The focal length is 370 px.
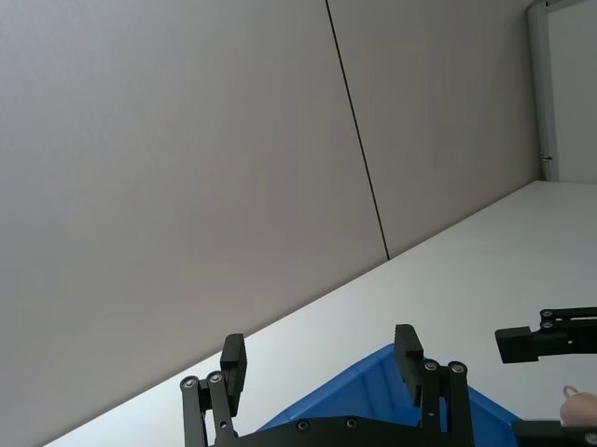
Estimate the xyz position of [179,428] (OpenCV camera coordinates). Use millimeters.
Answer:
(-133, 233, 401)

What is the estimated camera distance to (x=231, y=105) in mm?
485

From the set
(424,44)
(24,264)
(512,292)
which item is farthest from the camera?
(424,44)

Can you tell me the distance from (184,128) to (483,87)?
55.9 cm

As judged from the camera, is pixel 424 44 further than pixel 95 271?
Yes

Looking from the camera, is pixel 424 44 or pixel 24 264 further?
pixel 424 44

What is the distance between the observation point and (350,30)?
55.0 cm

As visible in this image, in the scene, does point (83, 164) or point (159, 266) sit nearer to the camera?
point (83, 164)

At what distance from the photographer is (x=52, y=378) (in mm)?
425

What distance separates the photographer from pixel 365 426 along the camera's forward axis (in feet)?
0.371

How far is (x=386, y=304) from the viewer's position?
1.716 ft

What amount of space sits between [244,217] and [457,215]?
43.2cm

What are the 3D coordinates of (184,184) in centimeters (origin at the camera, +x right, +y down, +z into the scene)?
(-14.8, -4.2, 47.0)

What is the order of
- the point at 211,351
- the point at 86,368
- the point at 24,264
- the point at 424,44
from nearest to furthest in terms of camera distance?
1. the point at 24,264
2. the point at 86,368
3. the point at 211,351
4. the point at 424,44

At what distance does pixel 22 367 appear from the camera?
41.0cm

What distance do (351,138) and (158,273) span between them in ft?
1.130

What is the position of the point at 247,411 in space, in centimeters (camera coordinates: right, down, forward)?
(-5.7, 21.2, 40.0)

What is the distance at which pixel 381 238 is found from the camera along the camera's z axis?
24.95 inches

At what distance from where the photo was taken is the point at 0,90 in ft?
1.224

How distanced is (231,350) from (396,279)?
17.99 inches

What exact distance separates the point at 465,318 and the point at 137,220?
42.2cm

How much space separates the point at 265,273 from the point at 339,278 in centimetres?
13.3

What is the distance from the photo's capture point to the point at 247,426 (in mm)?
382
